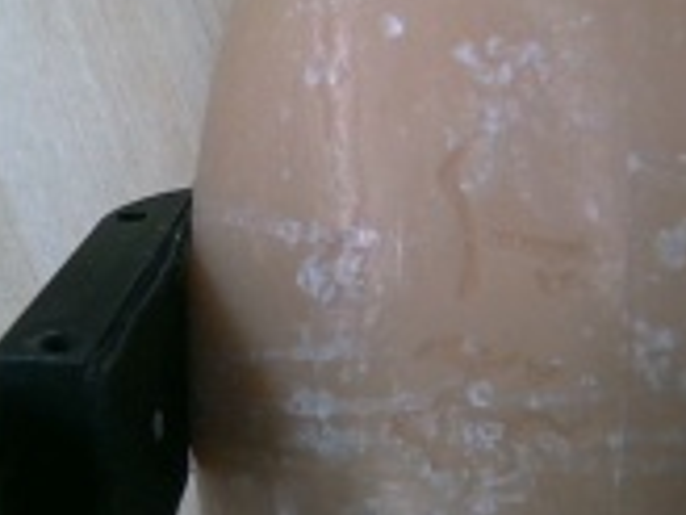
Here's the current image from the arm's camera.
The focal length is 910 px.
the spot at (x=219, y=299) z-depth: 3 in.
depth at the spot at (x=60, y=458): 3 in.
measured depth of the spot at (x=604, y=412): 3 in.
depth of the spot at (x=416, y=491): 3 in.
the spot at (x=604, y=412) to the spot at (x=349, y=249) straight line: 1 in.
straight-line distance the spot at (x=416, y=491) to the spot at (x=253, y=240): 1 in.
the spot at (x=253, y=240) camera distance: 3 in.
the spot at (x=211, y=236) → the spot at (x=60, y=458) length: 1 in.
